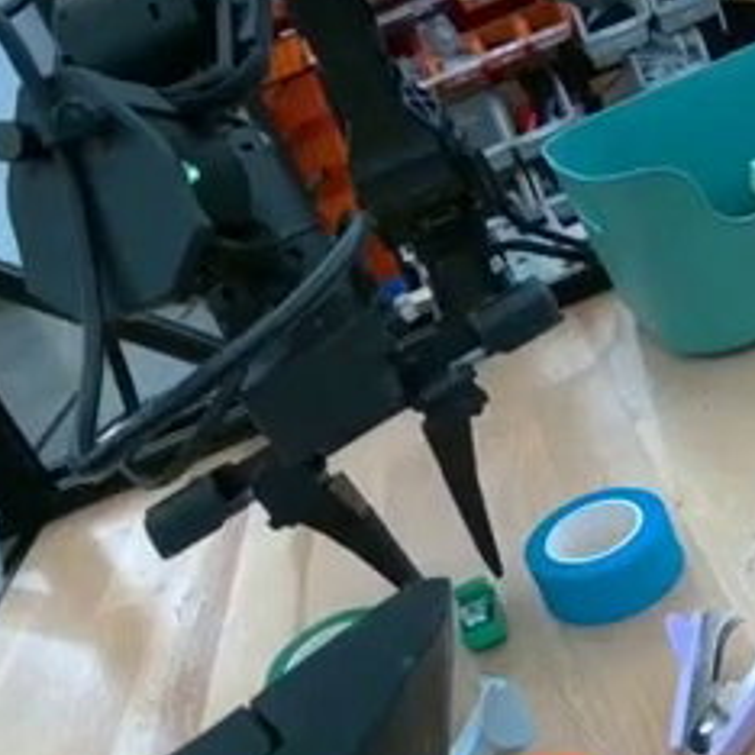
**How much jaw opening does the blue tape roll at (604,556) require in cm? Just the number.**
6.0

